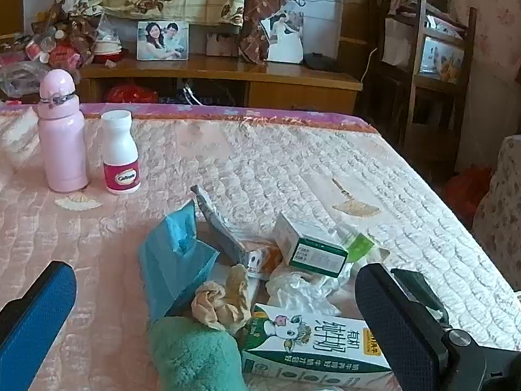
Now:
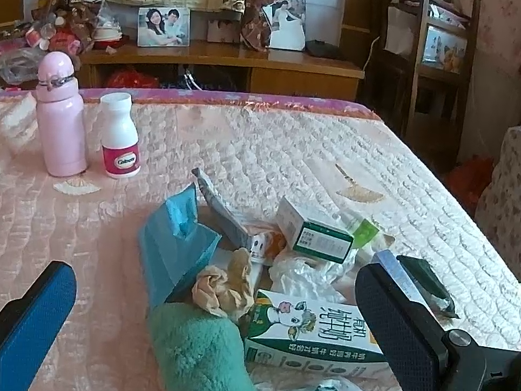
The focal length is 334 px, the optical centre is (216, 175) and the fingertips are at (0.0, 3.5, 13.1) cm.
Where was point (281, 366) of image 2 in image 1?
[277, 377]
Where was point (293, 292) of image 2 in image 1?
[289, 306]
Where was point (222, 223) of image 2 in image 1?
[220, 239]
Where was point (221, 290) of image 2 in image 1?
[219, 305]
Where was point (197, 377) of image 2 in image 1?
[196, 387]
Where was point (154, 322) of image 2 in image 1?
[154, 334]
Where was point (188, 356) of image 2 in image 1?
[187, 368]
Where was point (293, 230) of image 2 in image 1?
[289, 245]
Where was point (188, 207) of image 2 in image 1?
[187, 223]
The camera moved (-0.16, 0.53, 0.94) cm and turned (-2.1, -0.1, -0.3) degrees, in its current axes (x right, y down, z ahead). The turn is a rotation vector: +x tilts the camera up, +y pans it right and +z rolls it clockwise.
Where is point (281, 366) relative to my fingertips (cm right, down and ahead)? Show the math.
In image 1: (277, 377)
Lens distortion: too large to triangulate
Depth ≈ 21.2 cm
Right of the camera ≈ 4.8 cm
Down from the camera ≈ 14.0 cm
From the fingertips = (right, down, depth) - fingertips = (4.8, 14.0, 21.2) - (0.0, 3.5, 13.1) = (4.8, 10.5, 8.1) cm
Between the fingers? no
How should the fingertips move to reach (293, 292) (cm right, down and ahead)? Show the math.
In image 1: (289, 306)
Lens distortion: too large to triangulate
Depth ≈ 25.5 cm
Right of the camera ≈ 6.4 cm
Down from the camera ≈ 9.6 cm
From the fingertips = (right, down, depth) - fingertips = (6.4, 9.6, 25.5) - (0.0, 3.5, 13.1) = (6.4, 6.1, 12.4) cm
Between the fingers? no
